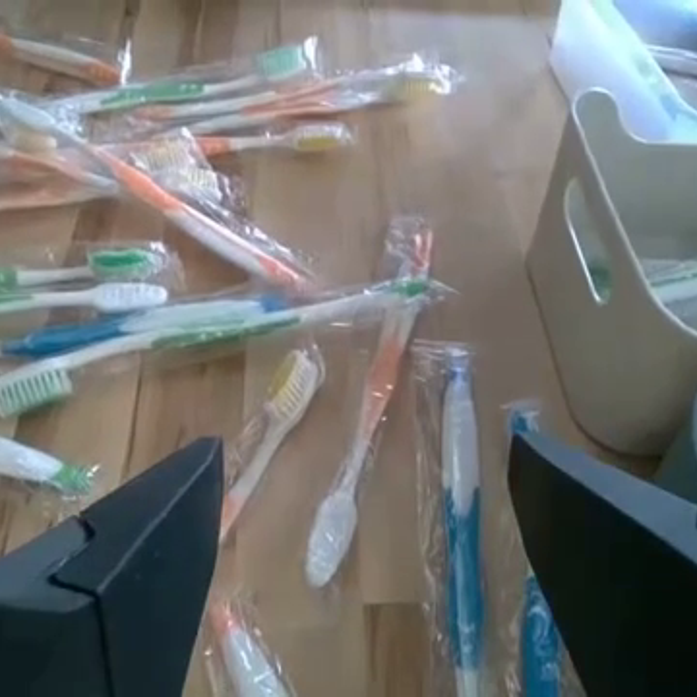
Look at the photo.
To keep the blue toothbrush at (463, 504) in view, which half of the photo should you cover, the left or right?
a) right b) left

b)

If a grasp were aimed at the exact centre of this view, on which side of the beige bin at (690, 200) would the gripper close, right or left?
a) right b) left

b)

